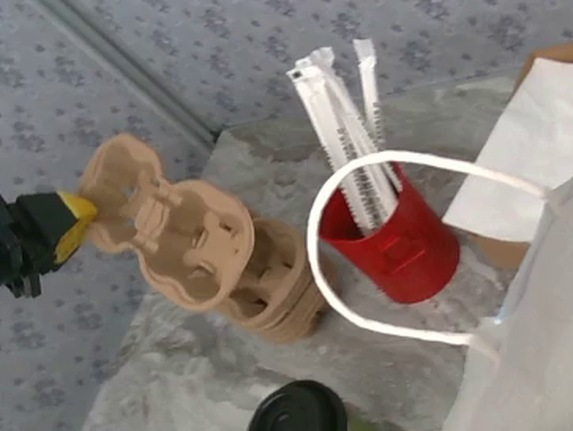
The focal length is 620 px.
Query: Say the depth of the spot at [198, 409].
A) 126 cm
B) 21 cm
C) 69 cm
D) 38 cm
Result: C)
Query: please estimate depth for the spot at [349, 136]
A) 30 cm
B) 53 cm
Result: B)
Query: depth of the spot at [509, 303]
A) 48 cm
B) 23 cm
Result: B)
Query: The spot at [469, 213] vs the spot at [493, 54]: is the first one nearer the camera?
A) Yes
B) No
Result: A)
Query: In this picture, how far from the camera is the spot at [231, 59]?
A) 88 cm
B) 54 cm
Result: A)
